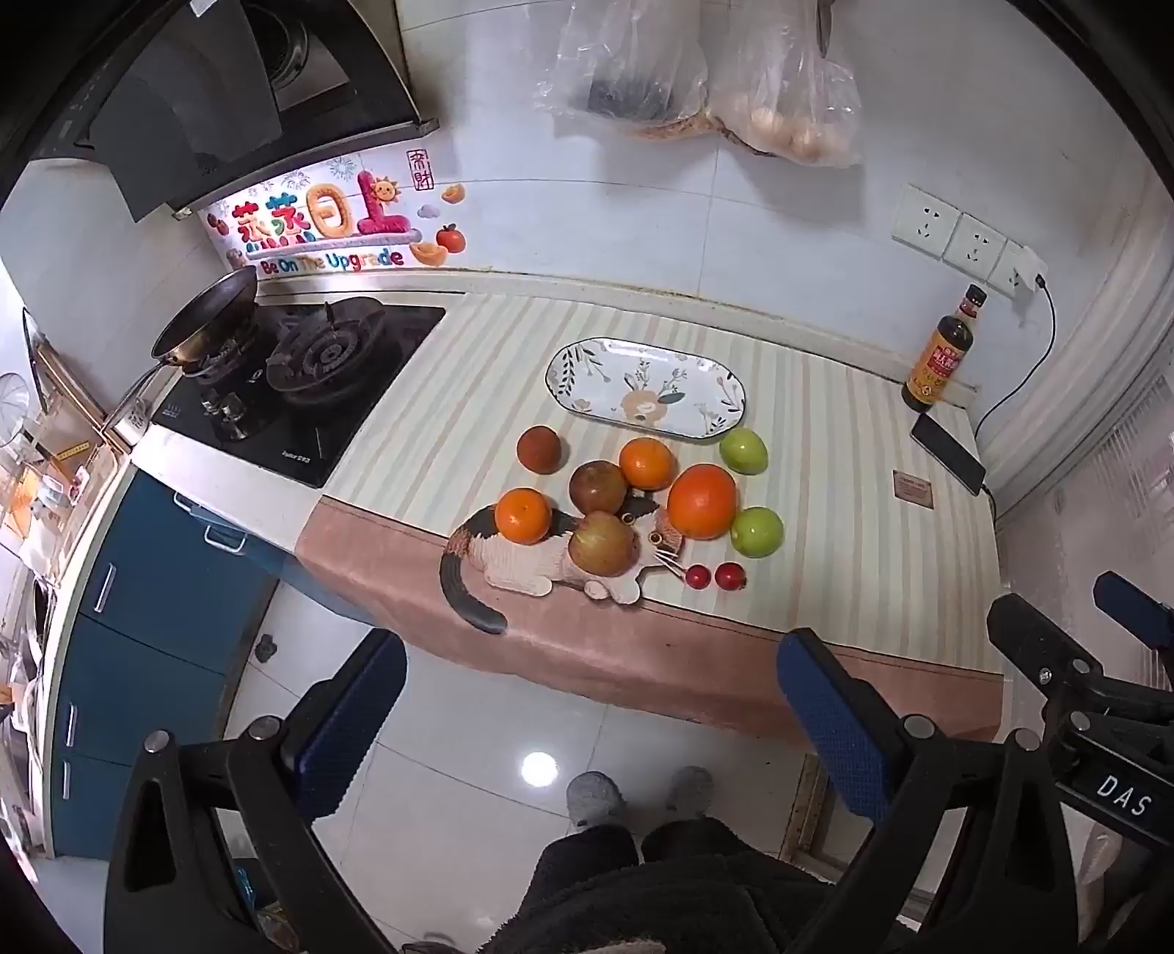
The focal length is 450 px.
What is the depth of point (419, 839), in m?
0.919
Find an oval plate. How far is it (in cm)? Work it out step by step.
Position in the image: (580, 386)
Edges: (548, 366), (745, 411)
Apparent size = sqrt((745 - 548)^2 + (411 - 366)^2) = 202 px
Real size: about 28.6 cm
Distance = focal length * real size / apparent size = 450 * 28.6 / 202 = 63.7 cm
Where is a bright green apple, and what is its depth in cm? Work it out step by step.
Position in the image: (758, 530)
Edges: (757, 506), (757, 558)
Apparent size = 558 - 506 = 52 px
Real size: about 5.8 cm
Distance = focal length * real size / apparent size = 450 * 5.8 / 52 = 50.2 cm
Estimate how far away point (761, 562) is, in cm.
49.7
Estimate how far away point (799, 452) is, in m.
0.576
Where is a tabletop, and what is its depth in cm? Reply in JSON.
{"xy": [844, 456], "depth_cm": 57.2}
